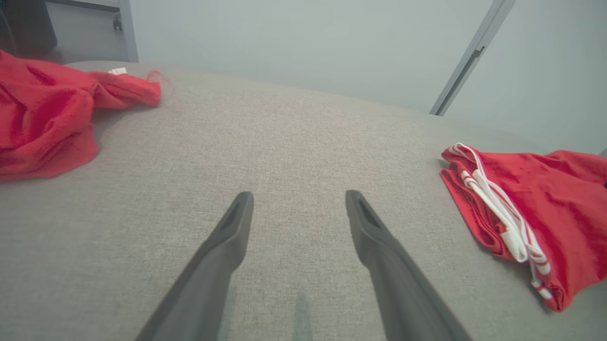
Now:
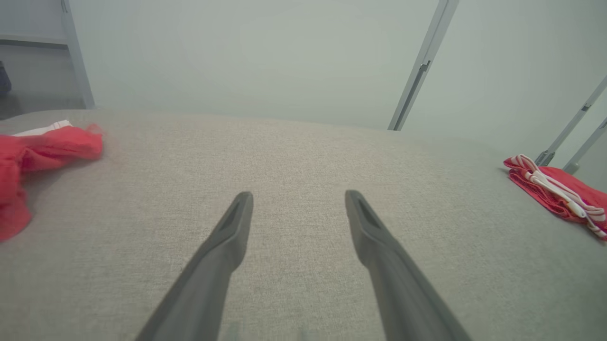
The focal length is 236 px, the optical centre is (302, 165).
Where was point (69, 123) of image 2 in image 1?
[126, 71]
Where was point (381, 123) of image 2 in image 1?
[421, 109]
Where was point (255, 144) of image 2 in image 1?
[304, 110]
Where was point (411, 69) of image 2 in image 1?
[463, 54]
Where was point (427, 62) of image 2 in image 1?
[480, 48]
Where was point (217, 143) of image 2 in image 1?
[267, 105]
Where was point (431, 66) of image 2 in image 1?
[484, 53]
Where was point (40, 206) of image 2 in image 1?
[105, 142]
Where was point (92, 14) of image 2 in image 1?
out of view
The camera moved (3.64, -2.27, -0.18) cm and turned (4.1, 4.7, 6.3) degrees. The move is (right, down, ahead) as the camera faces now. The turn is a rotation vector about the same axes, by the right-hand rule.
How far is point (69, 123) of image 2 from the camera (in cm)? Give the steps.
Match in image 1: (126, 71)
Lens distortion: too large to triangulate
Estimated depth ≈ 31.6 cm
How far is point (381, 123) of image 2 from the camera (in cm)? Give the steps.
Match in image 1: (421, 109)
Lens distortion: small
Corrected for the turn = (421, 109) rotated by (-4.1, -4.7, -6.3) degrees = (391, 117)
Parallax in x = 391 - 381 = 10 px
Pixels from centre = 391 - 302 = 89 px
Depth = (focal length · move right - pixels from centre · move ahead) / parallax = (236 · 3.64 - 89 · (-0.18)) / 10 = (859.04 - (-16.02)) / 10 = 875.06 / 10 = 87.5 cm
